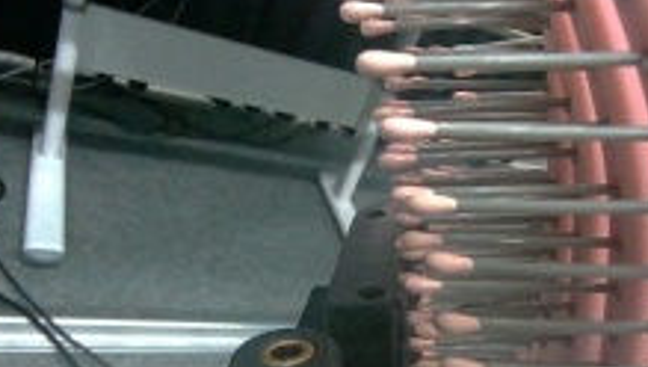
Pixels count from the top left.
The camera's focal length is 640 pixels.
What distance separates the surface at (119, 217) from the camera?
5.1 ft.

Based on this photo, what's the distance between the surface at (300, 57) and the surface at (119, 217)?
2.0 ft.

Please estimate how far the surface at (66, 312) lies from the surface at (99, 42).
2.1 ft.

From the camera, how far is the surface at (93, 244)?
4.7 ft.

